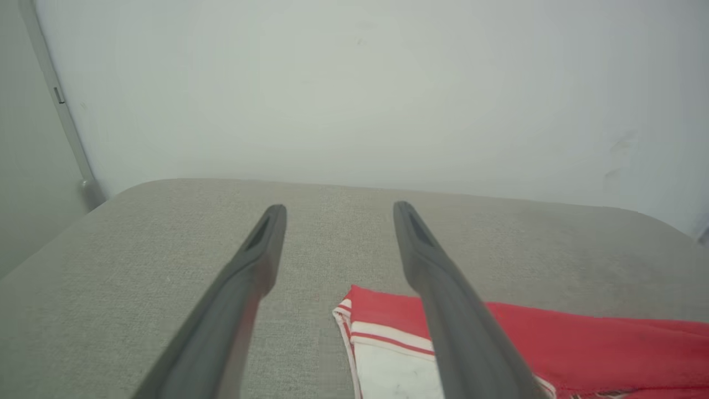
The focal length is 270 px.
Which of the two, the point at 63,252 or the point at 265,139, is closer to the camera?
the point at 63,252

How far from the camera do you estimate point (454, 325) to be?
6.2 centimetres

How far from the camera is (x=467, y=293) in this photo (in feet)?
0.223

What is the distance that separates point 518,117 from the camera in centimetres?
65.4

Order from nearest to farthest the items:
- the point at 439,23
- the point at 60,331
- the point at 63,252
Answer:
the point at 60,331 → the point at 63,252 → the point at 439,23

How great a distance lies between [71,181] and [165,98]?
1.112 feet

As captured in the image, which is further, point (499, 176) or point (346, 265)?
point (499, 176)

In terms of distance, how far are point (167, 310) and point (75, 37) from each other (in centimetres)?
68.7

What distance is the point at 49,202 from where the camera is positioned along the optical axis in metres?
0.608

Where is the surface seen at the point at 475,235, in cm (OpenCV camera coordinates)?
(18.3, 6.8, 40.5)

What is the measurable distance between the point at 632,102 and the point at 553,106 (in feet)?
0.684

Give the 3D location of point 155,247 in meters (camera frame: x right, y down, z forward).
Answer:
(-0.245, 0.071, 0.333)

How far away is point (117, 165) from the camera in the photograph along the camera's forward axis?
708mm

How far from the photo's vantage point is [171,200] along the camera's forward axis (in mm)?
436

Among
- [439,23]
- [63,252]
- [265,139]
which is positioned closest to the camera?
[63,252]

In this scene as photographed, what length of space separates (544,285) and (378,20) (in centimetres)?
54.9

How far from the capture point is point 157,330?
240 millimetres

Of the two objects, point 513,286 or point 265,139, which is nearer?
point 513,286

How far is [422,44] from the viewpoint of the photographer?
1.889ft

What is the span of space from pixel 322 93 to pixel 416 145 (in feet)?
0.846

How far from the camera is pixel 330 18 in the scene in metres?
0.552

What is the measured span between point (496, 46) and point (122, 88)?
2.777 ft

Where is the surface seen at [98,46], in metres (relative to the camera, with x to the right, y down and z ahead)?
(-0.554, -0.314, 0.568)
